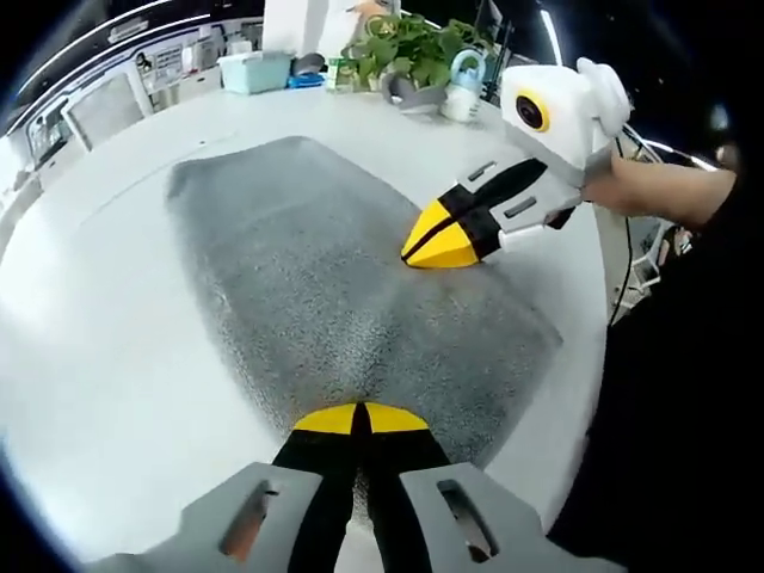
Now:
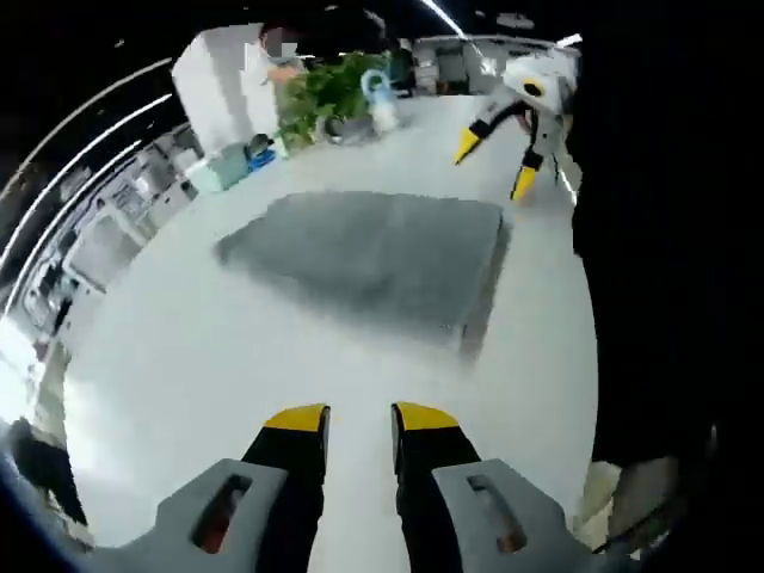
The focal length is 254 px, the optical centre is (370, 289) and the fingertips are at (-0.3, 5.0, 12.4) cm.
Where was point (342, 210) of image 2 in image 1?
[342, 190]
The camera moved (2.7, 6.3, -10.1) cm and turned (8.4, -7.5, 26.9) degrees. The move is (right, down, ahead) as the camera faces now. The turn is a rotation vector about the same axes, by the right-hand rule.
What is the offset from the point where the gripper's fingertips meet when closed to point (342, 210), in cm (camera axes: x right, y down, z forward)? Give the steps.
Match in image 1: (342, 190)
Lens distortion: small
Without the rotation = (342, 190) rotated by (-8.4, 7.5, -26.9) degrees = (344, 245)
Shift in y = 245 - 210 = 35 px
Pixels from centre = 245 - 289 = -44 px
Depth = (focal length * move down - pixels from centre * move ahead) / shift = (254 * 6.3 - (-44) * (-10.1)) / 35 = (1600.2 - 444.4) / 35 = 1155.8 / 35 = 33.0 cm
Right of the camera ≈ -3.8 cm
Down from the camera ≈ -10.7 cm
From the fingertips = (right, down, depth) - fingertips = (-3.8, -10.7, 33.0) - (-0.3, 5.0, 12.4) = (-3.5, -15.7, 20.6) cm
Would closing now pinch that exact spot? no
